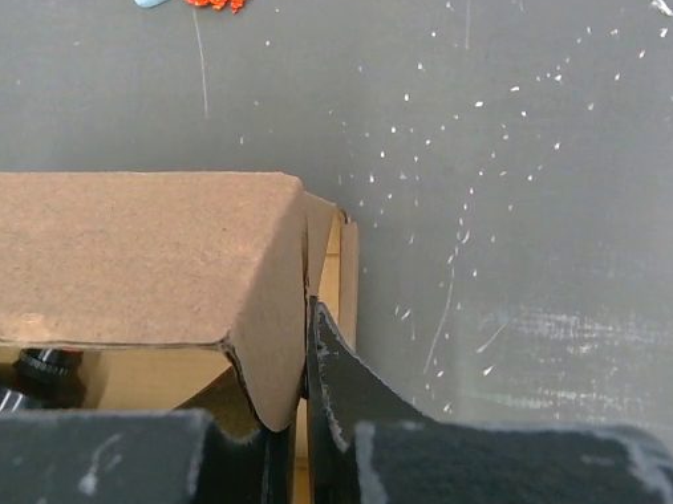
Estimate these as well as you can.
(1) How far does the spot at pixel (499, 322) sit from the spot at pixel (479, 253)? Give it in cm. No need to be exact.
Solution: 3 cm
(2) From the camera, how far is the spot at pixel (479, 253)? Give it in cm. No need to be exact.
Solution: 22 cm
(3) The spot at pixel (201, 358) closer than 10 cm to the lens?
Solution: Nope
